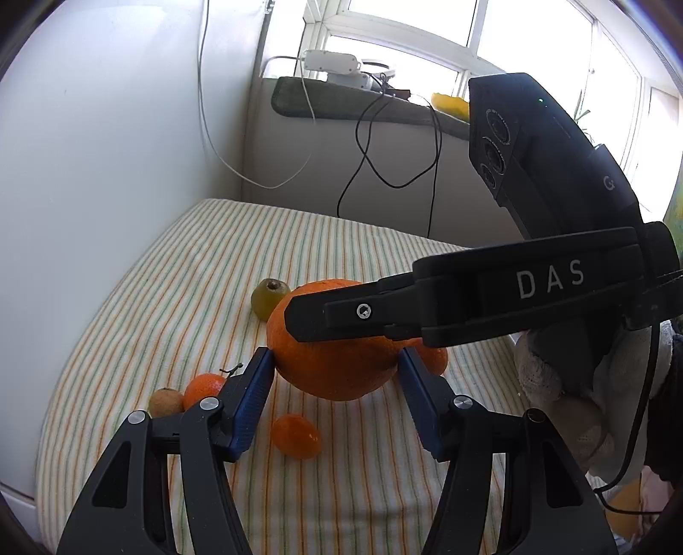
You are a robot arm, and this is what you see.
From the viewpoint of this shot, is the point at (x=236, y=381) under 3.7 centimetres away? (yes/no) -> No.
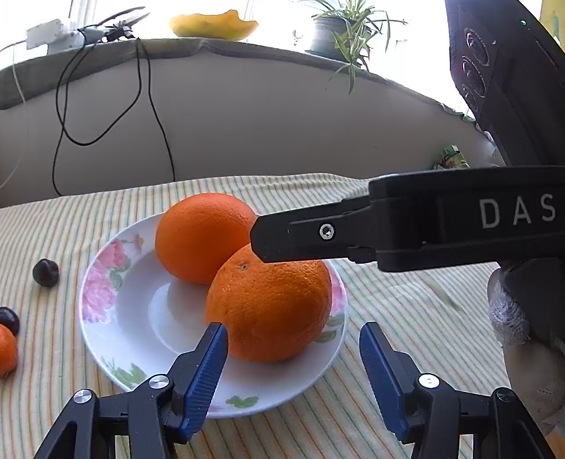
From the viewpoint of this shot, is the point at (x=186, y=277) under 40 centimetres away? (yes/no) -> Yes.
